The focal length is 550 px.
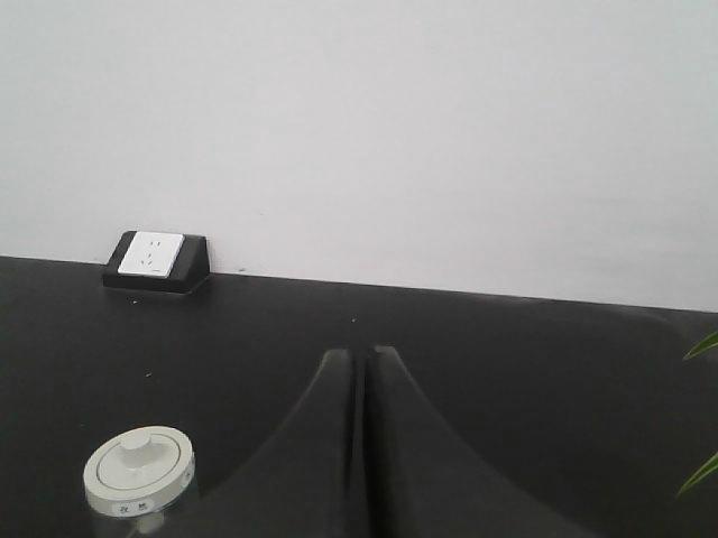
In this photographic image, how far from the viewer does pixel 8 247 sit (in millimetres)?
1038

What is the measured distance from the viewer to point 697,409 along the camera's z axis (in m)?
0.627

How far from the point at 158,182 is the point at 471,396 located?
24.41 inches

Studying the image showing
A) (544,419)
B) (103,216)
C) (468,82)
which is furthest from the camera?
(103,216)

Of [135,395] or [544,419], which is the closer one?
[544,419]

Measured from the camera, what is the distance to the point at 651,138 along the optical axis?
774 millimetres

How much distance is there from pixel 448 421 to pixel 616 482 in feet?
0.550

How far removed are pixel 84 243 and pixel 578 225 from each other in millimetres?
844

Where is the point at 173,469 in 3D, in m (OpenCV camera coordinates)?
(-0.140, 0.165, 0.422)

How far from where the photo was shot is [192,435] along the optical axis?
580 mm

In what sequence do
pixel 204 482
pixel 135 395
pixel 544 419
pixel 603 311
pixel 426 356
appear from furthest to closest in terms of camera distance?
pixel 603 311, pixel 426 356, pixel 135 395, pixel 544 419, pixel 204 482

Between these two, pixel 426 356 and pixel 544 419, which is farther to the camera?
pixel 426 356

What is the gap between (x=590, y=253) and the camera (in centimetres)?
85.2

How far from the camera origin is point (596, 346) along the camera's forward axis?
747 mm

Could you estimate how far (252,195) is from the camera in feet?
2.988

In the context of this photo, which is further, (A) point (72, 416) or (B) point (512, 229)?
(B) point (512, 229)

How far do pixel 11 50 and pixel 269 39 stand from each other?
0.435 meters

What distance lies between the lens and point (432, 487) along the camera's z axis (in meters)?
0.070

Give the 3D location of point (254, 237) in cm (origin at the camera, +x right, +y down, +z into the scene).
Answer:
(-17.6, -2.5, 94.0)

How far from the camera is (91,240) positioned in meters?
1.001

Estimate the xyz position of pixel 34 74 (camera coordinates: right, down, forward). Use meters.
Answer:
(-0.523, -0.288, 0.900)

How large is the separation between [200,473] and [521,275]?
1.866 ft

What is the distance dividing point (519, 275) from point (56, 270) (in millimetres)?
797
